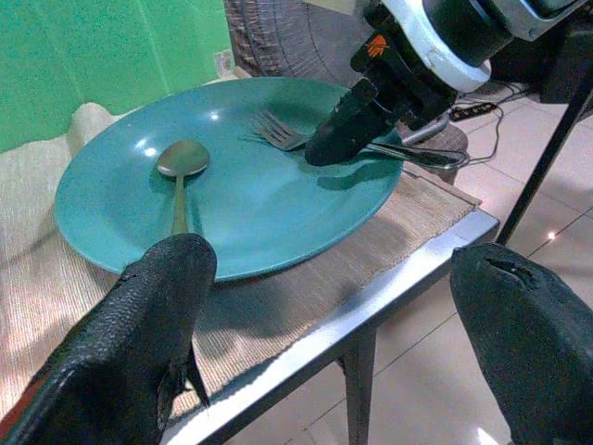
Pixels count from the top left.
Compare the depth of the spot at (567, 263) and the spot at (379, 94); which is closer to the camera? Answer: spot at (379, 94)
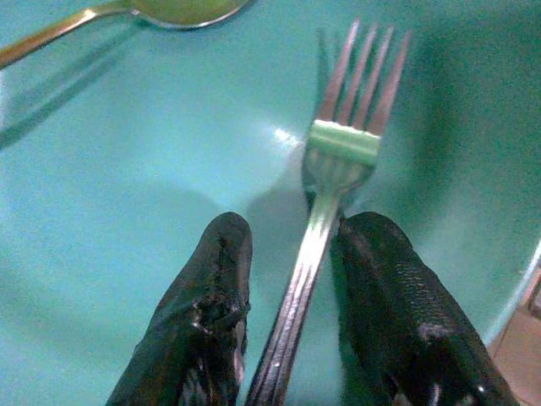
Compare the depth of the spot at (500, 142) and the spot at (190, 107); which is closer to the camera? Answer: spot at (500, 142)
